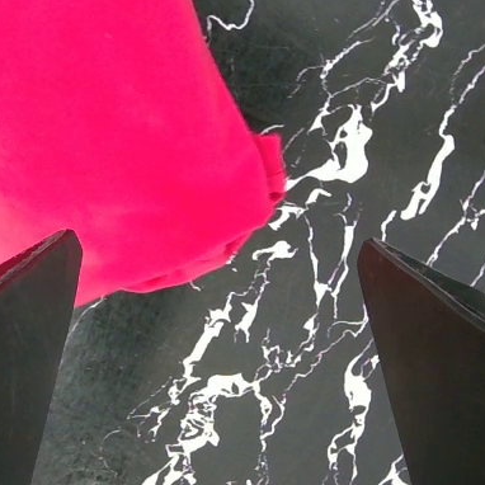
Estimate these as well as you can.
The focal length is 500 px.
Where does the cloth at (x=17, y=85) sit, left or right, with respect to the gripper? Left.
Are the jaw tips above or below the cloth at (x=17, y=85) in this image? Below.
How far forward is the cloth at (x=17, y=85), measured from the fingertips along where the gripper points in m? 0.065 meters.
